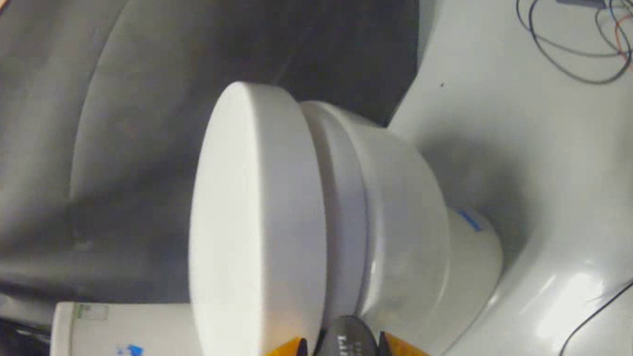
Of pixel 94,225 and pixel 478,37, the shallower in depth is pixel 478,37.
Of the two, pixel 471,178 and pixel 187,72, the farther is pixel 187,72.
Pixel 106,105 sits 19.5 inches from the camera.
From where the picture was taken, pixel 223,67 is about 21.6 inches away.
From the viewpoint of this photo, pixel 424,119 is 23.8 inches away.
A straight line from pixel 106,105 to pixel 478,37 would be 29.8 inches long.
